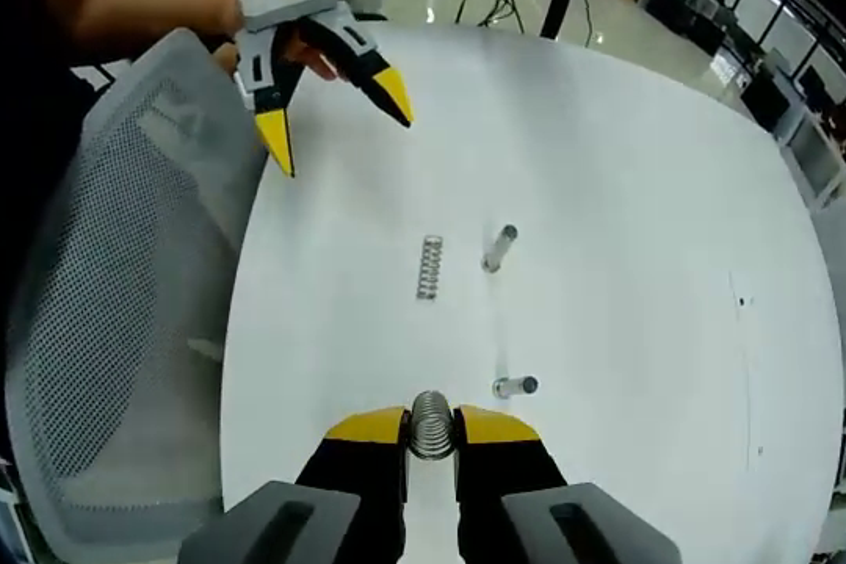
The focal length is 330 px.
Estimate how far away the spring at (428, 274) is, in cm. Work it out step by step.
Real size ≈ 5.4 cm
Endpoints: (426, 297), (433, 235)
Size in pixels = √((433 - 426)² + (297 - 235)²) = 62 px
Distance from the camera = focal length × real size / size in pixels = 330 × 5.4 / 62 = 28.7 cm
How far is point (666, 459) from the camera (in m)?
0.210
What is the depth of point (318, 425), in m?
0.220
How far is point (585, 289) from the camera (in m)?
0.275
